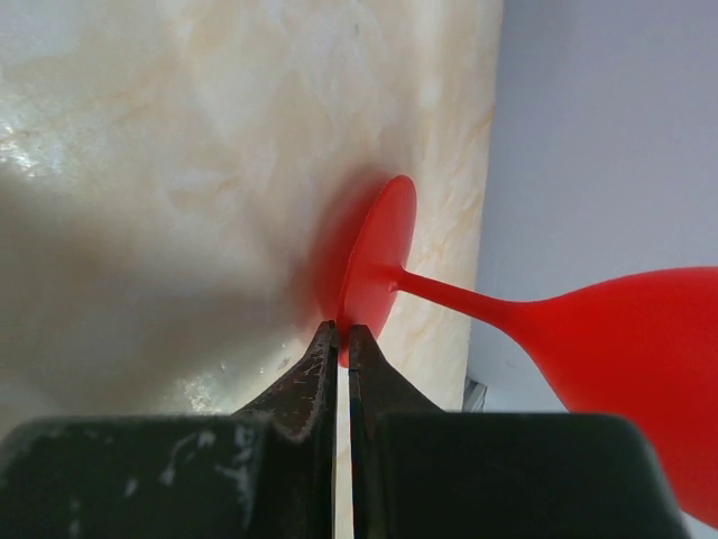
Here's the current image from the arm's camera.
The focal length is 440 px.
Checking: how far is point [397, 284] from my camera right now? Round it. About 18 cm
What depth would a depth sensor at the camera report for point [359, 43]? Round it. About 13 cm
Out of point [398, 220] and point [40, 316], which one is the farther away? Point [398, 220]
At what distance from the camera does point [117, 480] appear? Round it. About 3 cm
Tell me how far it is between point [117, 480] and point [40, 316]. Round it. About 6 cm
